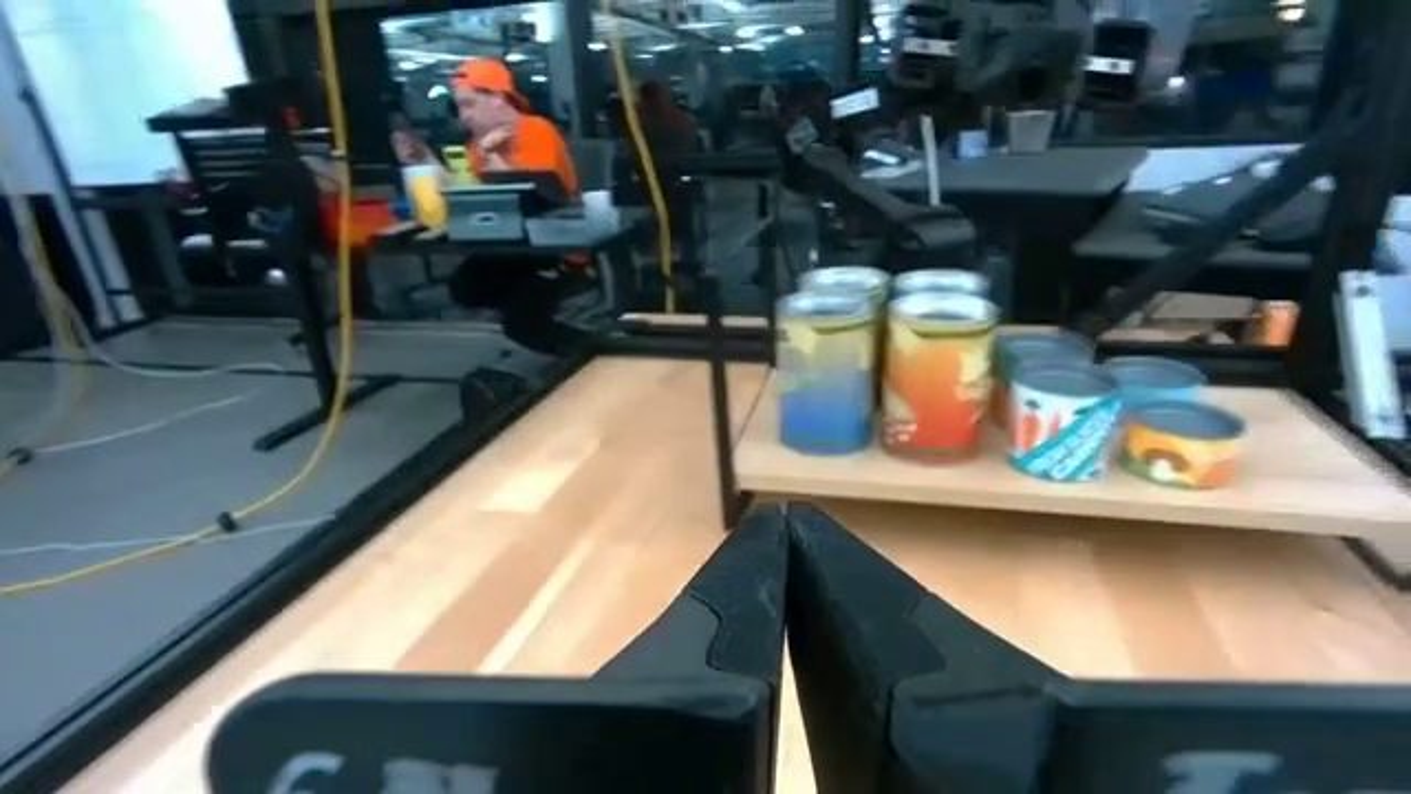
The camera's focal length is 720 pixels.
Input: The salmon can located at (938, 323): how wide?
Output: 6.6 centimetres.
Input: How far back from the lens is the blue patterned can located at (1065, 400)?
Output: 42.5 centimetres.
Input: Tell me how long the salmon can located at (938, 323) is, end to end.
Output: 10.7 centimetres.
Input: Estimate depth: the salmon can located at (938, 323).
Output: 43.7 centimetres.
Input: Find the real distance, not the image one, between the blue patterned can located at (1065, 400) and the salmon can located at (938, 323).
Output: 8.8 centimetres.
